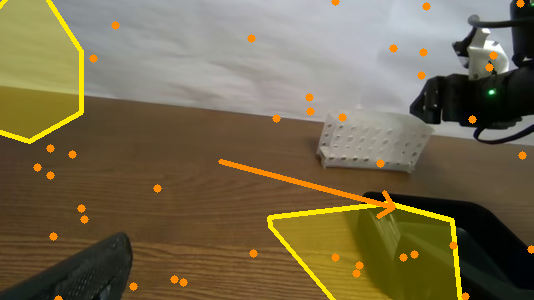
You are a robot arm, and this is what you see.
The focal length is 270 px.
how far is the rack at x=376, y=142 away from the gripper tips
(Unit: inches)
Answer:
Close to 16.7 inches.
